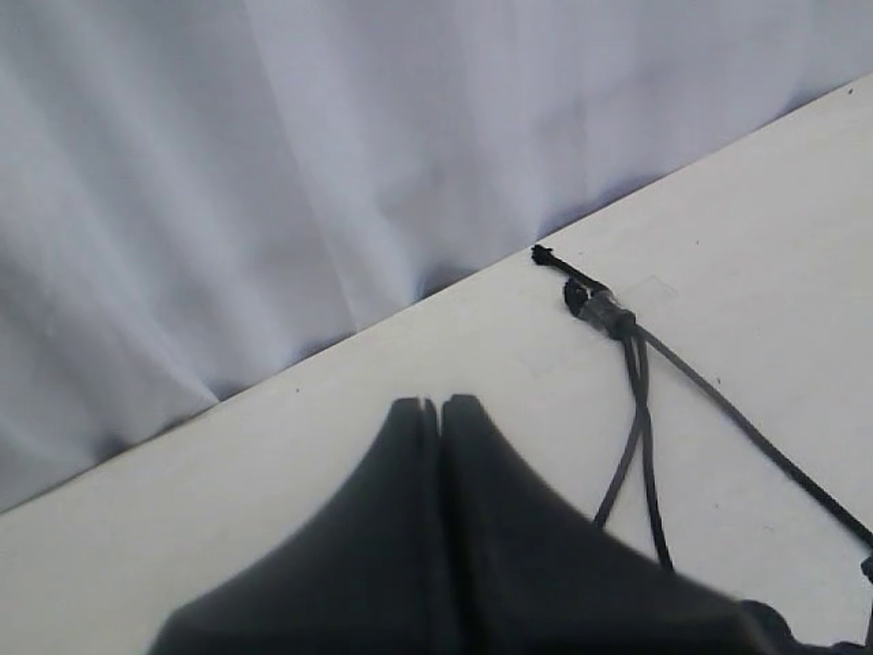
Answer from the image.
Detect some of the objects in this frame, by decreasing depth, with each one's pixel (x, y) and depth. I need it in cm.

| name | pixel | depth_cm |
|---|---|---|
| black cable | [542, 255] | 61.5 |
| black cable | [633, 345] | 52.5 |
| white curtain | [199, 198] | 46.2 |
| black cable | [604, 509] | 43.8 |

